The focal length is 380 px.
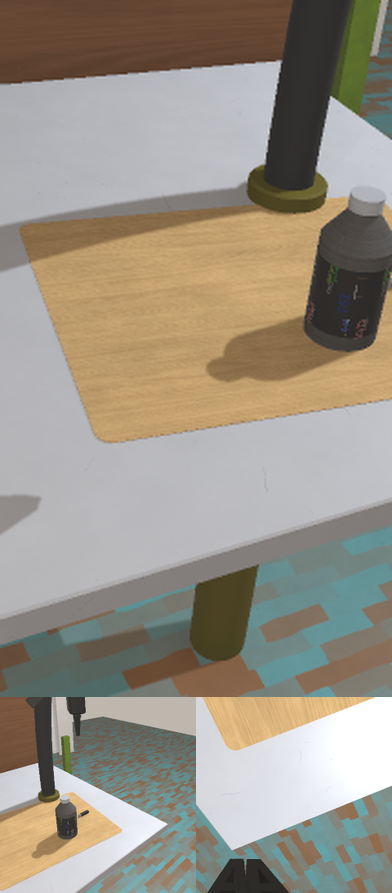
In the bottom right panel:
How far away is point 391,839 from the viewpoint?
67.55 inches

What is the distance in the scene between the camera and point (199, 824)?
1.540 m

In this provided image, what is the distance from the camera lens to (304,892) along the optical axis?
186.4 cm

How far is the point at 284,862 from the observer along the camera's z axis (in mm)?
1726

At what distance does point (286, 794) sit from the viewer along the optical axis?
517 mm

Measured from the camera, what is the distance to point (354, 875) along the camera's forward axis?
1828 millimetres
